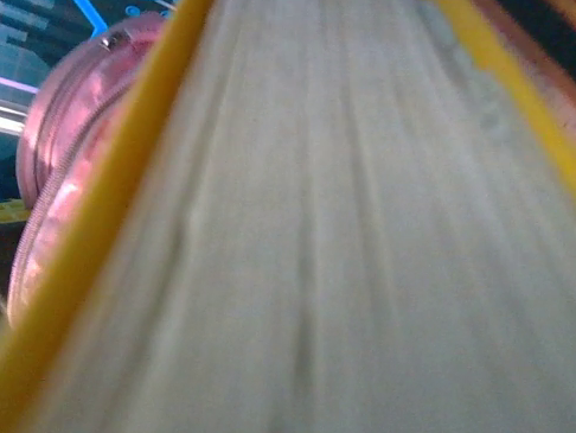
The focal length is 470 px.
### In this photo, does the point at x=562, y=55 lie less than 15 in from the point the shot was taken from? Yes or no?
yes

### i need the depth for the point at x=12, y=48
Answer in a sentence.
The estimated depth of the point at x=12, y=48 from the camera is 651 mm.

